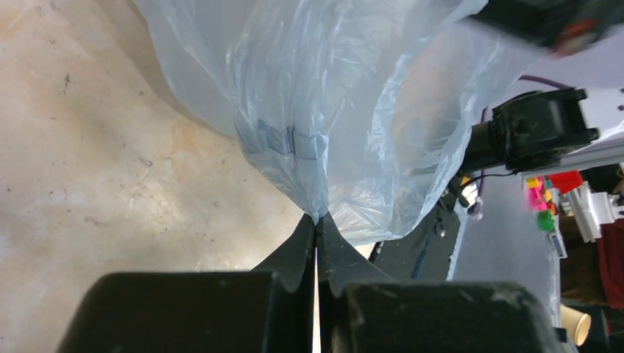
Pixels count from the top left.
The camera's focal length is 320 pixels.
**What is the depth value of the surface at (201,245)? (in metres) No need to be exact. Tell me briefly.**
0.19 metres, roughly.

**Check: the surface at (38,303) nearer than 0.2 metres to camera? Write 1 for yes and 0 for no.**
1

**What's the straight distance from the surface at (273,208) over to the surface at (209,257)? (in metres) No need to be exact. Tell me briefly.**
Around 0.06 metres.

